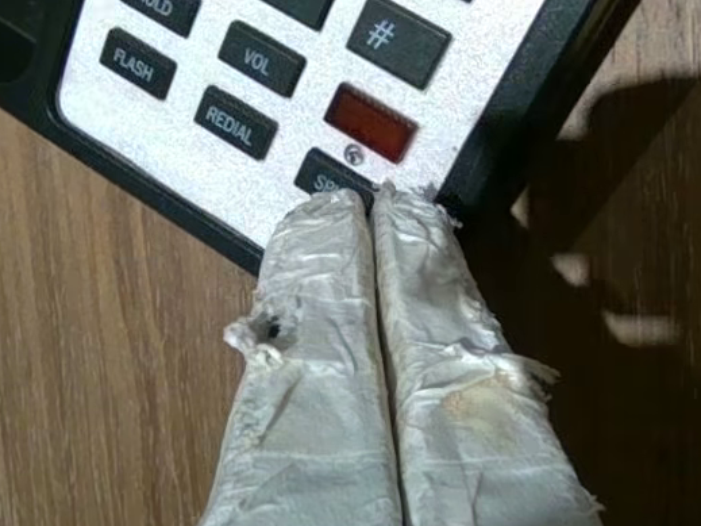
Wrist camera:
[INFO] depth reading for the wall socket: Not visible.
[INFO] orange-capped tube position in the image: Orange-capped tube not found.
